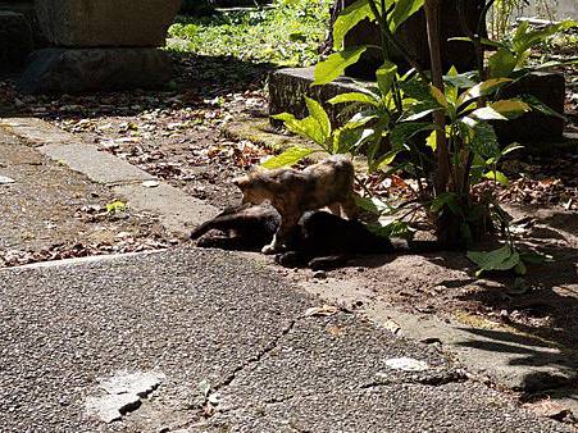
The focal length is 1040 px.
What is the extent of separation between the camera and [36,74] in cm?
855

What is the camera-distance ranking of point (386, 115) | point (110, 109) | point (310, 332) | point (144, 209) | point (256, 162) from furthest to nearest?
point (110, 109)
point (256, 162)
point (144, 209)
point (386, 115)
point (310, 332)

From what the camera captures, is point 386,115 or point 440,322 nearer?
point 440,322

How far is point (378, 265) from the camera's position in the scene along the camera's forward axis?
387 cm

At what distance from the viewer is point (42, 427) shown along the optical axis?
2596 mm

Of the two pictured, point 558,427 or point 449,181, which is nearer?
point 558,427

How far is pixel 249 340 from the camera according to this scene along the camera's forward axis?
312 cm

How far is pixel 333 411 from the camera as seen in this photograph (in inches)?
105

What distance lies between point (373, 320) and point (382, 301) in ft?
0.69

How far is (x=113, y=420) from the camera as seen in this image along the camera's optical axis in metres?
2.64

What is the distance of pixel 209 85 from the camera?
8.91 m

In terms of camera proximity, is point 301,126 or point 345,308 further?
point 301,126

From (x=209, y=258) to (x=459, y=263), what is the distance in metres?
0.93

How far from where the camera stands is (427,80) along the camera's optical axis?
13.1 feet

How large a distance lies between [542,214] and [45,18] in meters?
5.74

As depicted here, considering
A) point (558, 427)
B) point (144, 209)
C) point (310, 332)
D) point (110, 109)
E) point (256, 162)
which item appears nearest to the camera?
point (558, 427)

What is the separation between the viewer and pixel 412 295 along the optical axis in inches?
140

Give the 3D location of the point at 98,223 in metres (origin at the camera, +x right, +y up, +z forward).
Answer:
(-0.84, -0.03, 4.55)

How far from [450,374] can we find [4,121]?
5.03 m

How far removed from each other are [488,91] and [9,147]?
3.41 metres

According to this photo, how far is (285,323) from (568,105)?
13.0 ft

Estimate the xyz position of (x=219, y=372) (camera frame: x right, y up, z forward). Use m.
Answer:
(-0.19, -0.43, 2.90)

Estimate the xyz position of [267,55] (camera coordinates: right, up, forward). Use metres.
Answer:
(-0.22, 1.61, 10.39)
